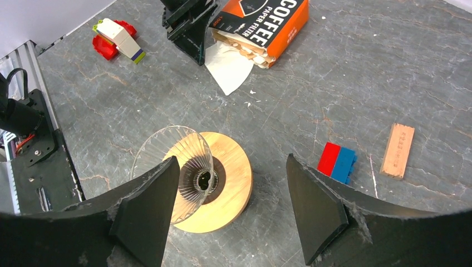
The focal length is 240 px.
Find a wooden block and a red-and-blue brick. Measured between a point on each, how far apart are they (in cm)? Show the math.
Wooden block: pixel (398, 144), depth ≈ 32.2 cm
Red-and-blue brick: pixel (338, 158), depth ≈ 31.7 cm
Gap across the image ≈ 8.6 cm
Depth gap = 32.2 - 31.7 = 0.5 cm
Distance = sqrt(gap across the image^2 + depth gap^2) = sqrt(8.6^2 + 0.5^2) = 8.6 cm
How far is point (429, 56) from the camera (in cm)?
37.4
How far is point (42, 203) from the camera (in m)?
0.434
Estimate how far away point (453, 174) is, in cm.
30.6
